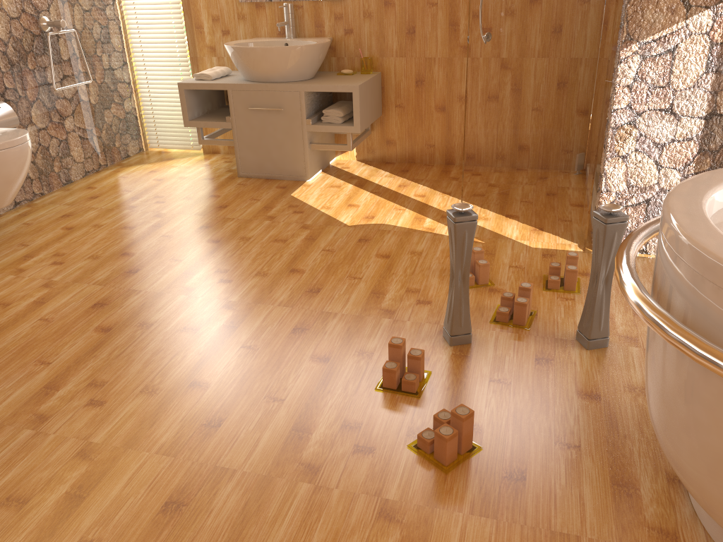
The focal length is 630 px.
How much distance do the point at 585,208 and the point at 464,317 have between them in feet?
3.58

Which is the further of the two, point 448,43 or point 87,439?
point 448,43

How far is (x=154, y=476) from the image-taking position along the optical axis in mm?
1592

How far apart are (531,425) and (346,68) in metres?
2.85

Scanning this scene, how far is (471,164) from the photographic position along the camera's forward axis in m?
3.23

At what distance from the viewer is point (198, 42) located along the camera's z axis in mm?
4138

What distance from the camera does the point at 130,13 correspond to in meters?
4.18

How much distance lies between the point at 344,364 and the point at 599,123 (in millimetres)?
1423

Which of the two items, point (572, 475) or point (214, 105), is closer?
point (572, 475)

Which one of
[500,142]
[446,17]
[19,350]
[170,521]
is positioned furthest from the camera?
[446,17]

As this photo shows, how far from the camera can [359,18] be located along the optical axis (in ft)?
12.4

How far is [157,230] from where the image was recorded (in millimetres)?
3139

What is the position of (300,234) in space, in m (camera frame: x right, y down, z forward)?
(-0.30, -0.18, 3.03)

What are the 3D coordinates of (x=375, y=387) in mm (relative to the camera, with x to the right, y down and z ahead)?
(42, 353, 1901)

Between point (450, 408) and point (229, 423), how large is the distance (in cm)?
63

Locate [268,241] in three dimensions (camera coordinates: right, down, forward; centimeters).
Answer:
(-44, -14, 297)

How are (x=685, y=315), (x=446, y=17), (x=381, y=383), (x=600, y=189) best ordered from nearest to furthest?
(x=685, y=315), (x=381, y=383), (x=600, y=189), (x=446, y=17)

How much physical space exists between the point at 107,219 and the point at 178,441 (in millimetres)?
1944

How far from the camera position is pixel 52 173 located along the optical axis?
3.72m

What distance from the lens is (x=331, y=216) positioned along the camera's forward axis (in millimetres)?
3240

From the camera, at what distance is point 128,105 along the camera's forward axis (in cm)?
433

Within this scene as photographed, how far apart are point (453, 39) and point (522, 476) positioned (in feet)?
9.35

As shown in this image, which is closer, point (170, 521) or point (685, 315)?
point (685, 315)
